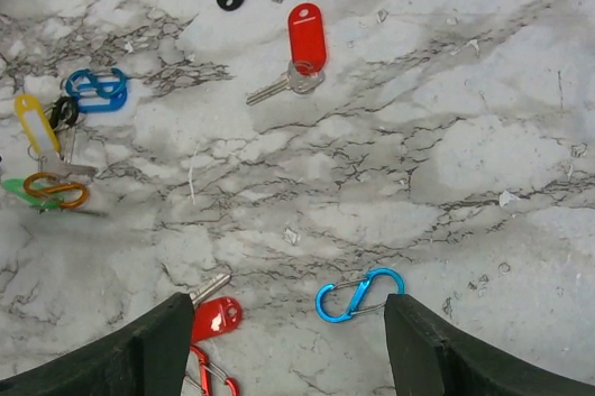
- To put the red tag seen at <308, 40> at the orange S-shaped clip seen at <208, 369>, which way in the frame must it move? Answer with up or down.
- Down.
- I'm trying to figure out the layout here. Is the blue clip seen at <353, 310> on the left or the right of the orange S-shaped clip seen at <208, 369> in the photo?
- Right.
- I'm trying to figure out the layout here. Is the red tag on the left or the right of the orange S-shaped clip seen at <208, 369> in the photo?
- Right.
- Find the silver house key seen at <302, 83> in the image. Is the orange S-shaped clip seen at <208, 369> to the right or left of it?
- Left.
